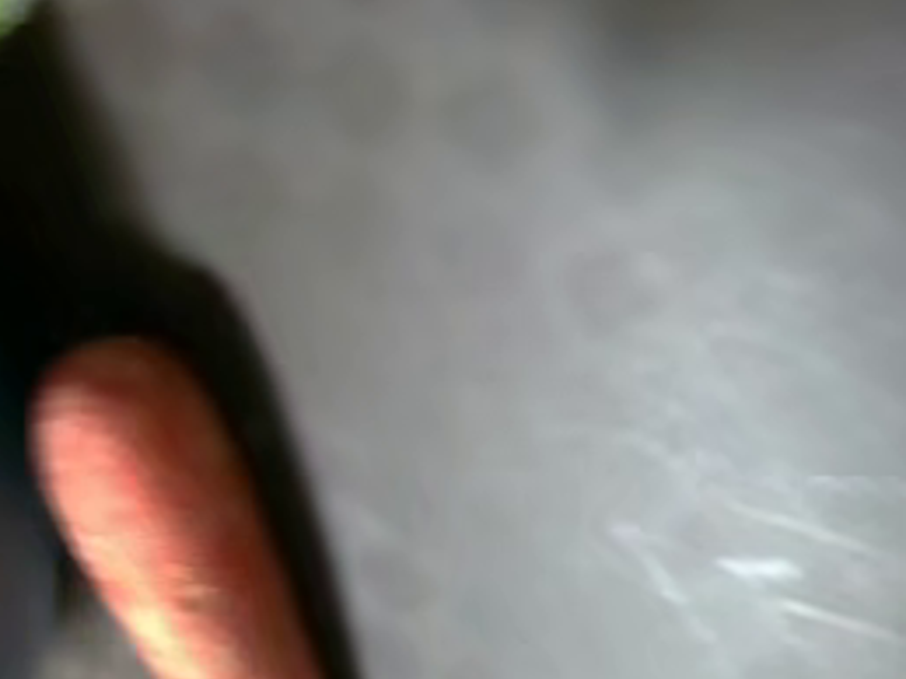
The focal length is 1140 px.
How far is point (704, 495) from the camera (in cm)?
15.3
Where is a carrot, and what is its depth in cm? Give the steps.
Pixel: (141, 470)
Edge pixels: (159, 676), (294, 609)
Apparent size = sqrt((294 - 159)^2 + (676 - 609)^2) = 151 px
Real size ≈ 2.4 cm
Depth = focal length * real size / apparent size = 1140 * 2.4 / 151 = 18.1 cm
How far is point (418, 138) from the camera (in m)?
0.144
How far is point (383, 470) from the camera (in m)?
0.176
